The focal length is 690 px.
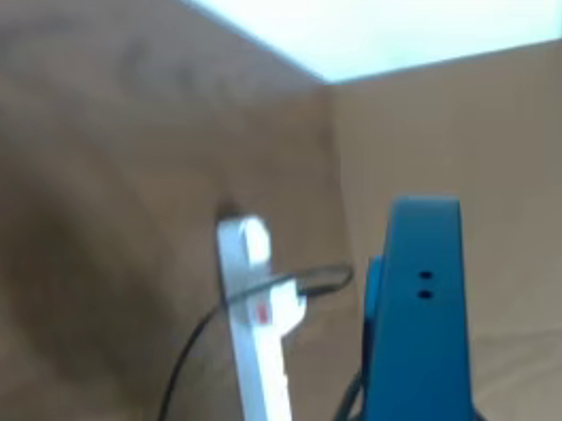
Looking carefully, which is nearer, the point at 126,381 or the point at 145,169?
the point at 126,381

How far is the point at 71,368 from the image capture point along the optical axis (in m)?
0.450

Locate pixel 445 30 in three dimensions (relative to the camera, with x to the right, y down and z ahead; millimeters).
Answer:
(203, -220, 831)

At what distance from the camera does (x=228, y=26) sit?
74.8 centimetres

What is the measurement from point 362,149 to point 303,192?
18.3 cm

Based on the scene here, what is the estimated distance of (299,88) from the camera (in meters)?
0.934

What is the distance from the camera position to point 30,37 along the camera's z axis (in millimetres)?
465

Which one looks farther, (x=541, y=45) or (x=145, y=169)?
(x=541, y=45)

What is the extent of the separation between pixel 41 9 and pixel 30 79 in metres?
0.052

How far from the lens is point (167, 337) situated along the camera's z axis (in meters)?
0.551

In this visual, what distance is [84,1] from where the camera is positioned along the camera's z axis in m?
0.523

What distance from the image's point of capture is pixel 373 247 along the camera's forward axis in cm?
103.1

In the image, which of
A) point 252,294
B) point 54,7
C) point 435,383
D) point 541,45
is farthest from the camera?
point 541,45

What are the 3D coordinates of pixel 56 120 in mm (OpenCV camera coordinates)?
(-139, -57, 476)

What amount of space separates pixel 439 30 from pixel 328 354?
43.0 centimetres

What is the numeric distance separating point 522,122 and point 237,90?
0.424 m

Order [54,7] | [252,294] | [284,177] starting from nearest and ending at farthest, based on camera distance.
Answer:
1. [54,7]
2. [252,294]
3. [284,177]

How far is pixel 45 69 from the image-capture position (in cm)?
47.2

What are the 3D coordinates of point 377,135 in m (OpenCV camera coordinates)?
(0.146, -0.112, 1.026)

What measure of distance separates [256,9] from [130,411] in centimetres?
41.5

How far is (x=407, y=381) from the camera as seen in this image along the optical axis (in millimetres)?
88

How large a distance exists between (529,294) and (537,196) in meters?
0.139

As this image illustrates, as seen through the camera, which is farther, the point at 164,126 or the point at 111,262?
the point at 164,126
